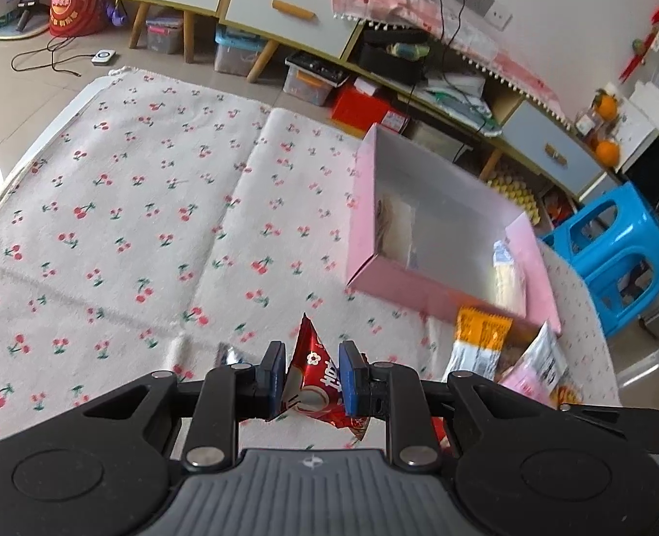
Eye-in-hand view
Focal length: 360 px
[request] Report the depth value at the surface at x=558, y=18.
[reply] 85.7 centimetres
[request] Report the depth value at the surface at x=0, y=302.
[reply] 16.4 centimetres
[request] Report the depth value at the surface at x=597, y=196.
[reply] 109.4 centimetres
[request] Report the depth value at the surface at x=279, y=65.
[reply] 101.0 centimetres
[request] Report the depth value at the surface at x=160, y=281.
[reply] 22.8 centimetres
[request] Report the depth value at the surface at x=282, y=300.
[reply] 26.1 centimetres
[request] Please report the distance between the lens and the surface at x=492, y=51.
[reply] 85.2 centimetres
